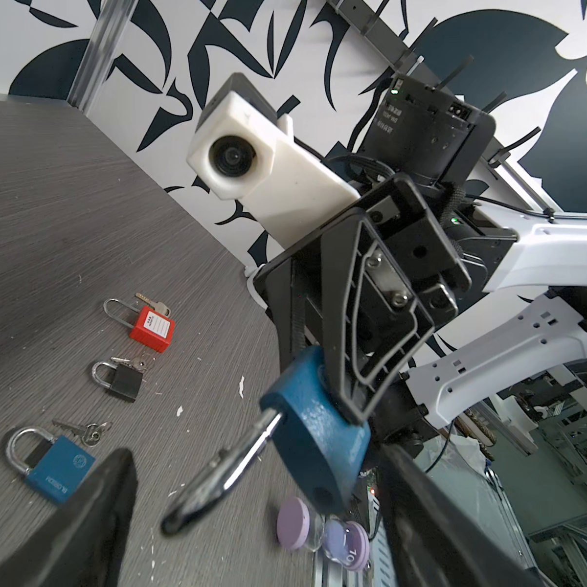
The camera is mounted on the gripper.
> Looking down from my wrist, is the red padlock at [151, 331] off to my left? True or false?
true
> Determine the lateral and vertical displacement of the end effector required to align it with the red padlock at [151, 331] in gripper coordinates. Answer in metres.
To line the gripper up with the red padlock at [151, 331] in its own frame, it should move 0.117 metres to the left and 0.138 metres down.
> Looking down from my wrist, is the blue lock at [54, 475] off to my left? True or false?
true
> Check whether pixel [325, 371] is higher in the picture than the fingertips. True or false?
True.
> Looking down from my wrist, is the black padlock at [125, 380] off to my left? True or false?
true
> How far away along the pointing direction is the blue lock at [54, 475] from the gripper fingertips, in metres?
Approx. 0.101 metres.
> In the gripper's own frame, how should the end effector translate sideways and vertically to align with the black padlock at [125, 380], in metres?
Move 0.128 metres to the left and 0.150 metres down.
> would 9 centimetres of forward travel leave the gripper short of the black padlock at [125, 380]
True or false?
true
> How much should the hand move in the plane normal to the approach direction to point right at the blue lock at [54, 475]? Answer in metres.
To center the blue lock at [54, 475] on the tool axis, the gripper moves 0.149 metres to the left and 0.147 metres down.
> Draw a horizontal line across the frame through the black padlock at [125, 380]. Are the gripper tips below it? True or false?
True.
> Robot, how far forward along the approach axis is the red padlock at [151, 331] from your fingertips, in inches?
10.4 inches in the pointing direction.
